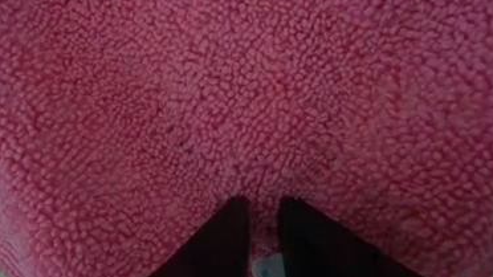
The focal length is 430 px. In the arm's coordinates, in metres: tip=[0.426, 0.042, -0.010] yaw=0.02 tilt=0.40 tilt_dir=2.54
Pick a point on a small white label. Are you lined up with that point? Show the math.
Small white label: pixel (267, 268)
Spot straight below the gripper: (273, 222)
Error right in the picture ≈ 0.000 m
Error up in the picture ≈ -0.010 m
Picture right, in the arm's axes = (cos(yaw), sin(yaw)) = (cos(0.02), sin(0.02)) = (1.000, 0.020)
Picture up, in the arm's axes = (-sin(yaw), cos(yaw)) = (-0.020, 1.000)
Move = error right * picture right + error up * picture up = 0.000 * (1.000, 0.020) + (-0.010) * (-0.020, 1.000) = (0.000, -0.010) m
Goal = tip + move = (0.426, 0.042) + (0.000, -0.010) = (0.426, 0.032) m
Distance to move = sqrt(0.000^2 + (-0.010)^2) = 0.010 m
Lined up (within 0.02 m)? 0.010 < 0.02, so yes
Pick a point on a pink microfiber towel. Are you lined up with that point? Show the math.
Pink microfiber towel: pixel (100, 65)
Spot straight below the gripper: (273, 222)
Error right in the picture ≈ -0.044 m
Error up in the picture ≈ 0.040 m
Picture right, in the arm's axes = (cos(yaw), sin(yaw)) = (cos(0.02), sin(0.02)) = (1.000, 0.020)
Picture up, in the arm's axes = (-sin(yaw), cos(yaw)) = (-0.020, 1.000)
Move = error right * picture right + error up * picture up = -0.044 * (1.000, 0.020) + 0.040 * (-0.020, 1.000) = (-0.045, 0.039) m
Goal = tip + move = (0.426, 0.042) + (-0.045, 0.039) = (0.381, 0.081) m
Distance to move = sqrt((-0.045)^2 + 0.039^2) = 0.060 m
Lined up (within 0.02 m)? 0.060 >= 0.02, so no
